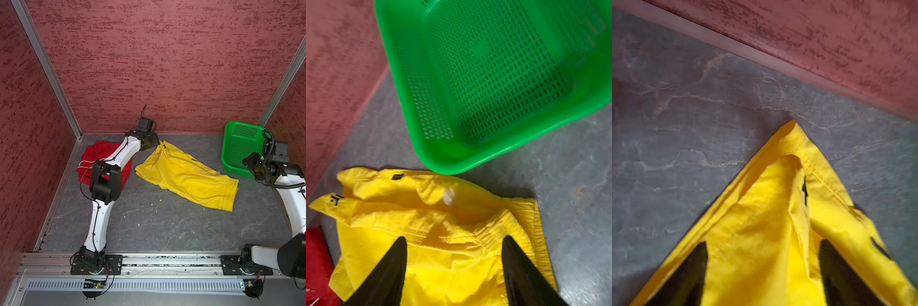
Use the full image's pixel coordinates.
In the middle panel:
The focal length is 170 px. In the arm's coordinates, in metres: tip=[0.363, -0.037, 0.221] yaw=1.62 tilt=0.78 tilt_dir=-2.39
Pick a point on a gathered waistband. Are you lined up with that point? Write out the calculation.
Gathered waistband: pixel (514, 220)
Where the gripper would land if lowered vertically: (521, 194)
Gap right in the picture: about 0.005 m (measured in the arm's xy plane; from this camera angle, the point appears left of the landing spot)
Gap up in the picture: about -0.017 m
Picture right, in the arm's axes = (cos(yaw), sin(yaw)) = (cos(1.62), sin(1.62)) = (-0.049, 0.999)
Picture up, in the arm's axes = (-sin(yaw), cos(yaw)) = (-0.999, -0.049)
Move = gap right * picture right + gap up * picture up = 0.005 * (-0.049, 0.999) + (-0.017) * (-0.999, -0.049) = (0.017, 0.006) m
New position = tip + move = (0.363, -0.037) + (0.017, 0.006) = (0.380, -0.031) m
Distance to move = sqrt(0.017^2 + 0.006^2) = 0.018 m
Lined up (within 0.02 m)? 0.018 < 0.02, so yes
